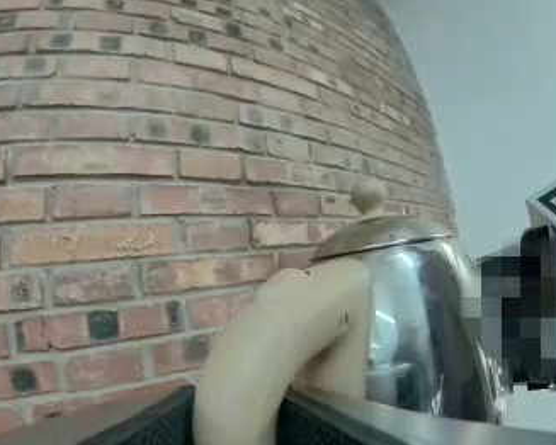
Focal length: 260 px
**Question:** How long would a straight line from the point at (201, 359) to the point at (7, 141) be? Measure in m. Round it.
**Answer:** about 0.43 meters

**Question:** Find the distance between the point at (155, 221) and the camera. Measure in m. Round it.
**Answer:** about 0.34 meters

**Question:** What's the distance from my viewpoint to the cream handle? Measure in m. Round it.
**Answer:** about 0.08 meters

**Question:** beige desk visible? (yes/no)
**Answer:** no

